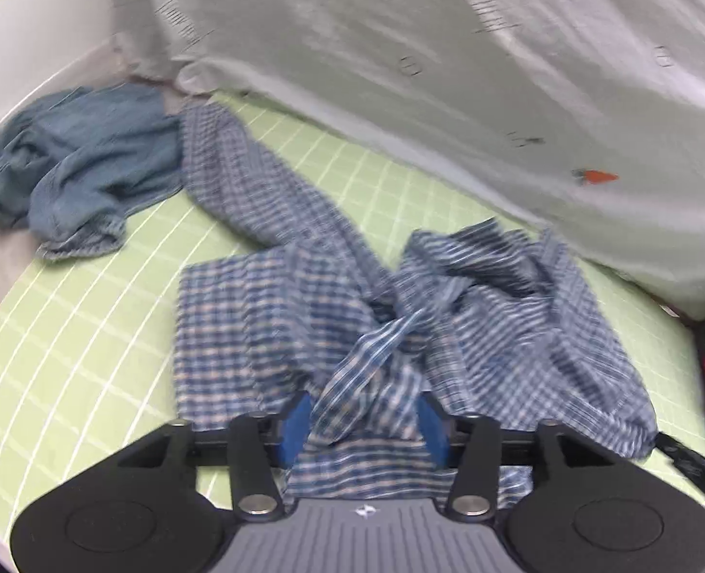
pixel <262, 31> distance from pixel <196, 503> (mm) = 614
estimated 3D distance, pixel <291, 22> to pixel <426, 40> (mm) = 205
straight-line distance pixel <578, 403> to pixel <549, 256> (mm) = 193
depth separation pixel <578, 403> to pixel <291, 22> (mm) = 120
pixel <196, 503> depth value (mm) = 53
estimated depth of pixel <549, 256> (mm) = 414
distance camera to pixel <558, 60> (mm) = 336
